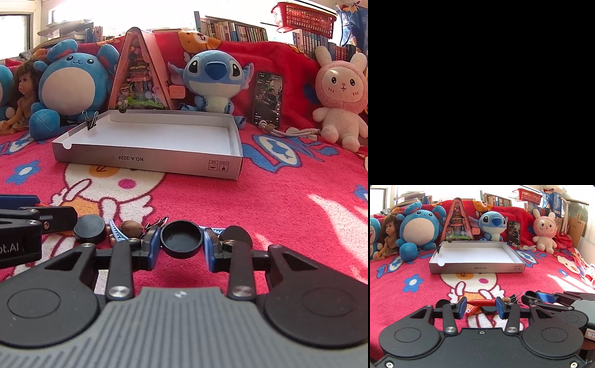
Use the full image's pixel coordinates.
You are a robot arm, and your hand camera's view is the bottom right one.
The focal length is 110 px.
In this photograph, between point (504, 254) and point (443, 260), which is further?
point (504, 254)

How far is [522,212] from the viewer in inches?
21.51

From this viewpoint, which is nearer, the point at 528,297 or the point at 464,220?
the point at 528,297

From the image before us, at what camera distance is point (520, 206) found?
1.882 ft

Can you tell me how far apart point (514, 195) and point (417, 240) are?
70.9 centimetres

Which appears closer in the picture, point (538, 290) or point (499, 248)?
point (538, 290)

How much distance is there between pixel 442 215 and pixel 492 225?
0.820ft

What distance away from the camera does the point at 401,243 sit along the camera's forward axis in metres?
0.349

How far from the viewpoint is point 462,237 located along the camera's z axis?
0.485 meters

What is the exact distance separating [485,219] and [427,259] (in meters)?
0.325

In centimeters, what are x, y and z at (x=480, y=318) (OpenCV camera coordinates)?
(-0.2, 8.5, 18.6)

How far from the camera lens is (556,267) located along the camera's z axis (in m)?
0.412

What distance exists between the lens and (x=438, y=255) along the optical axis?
1.212ft

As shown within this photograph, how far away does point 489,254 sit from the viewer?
0.429m

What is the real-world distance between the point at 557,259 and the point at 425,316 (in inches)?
25.50

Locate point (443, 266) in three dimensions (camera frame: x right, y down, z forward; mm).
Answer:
(-108, -21, 278)

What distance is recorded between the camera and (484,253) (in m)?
0.444
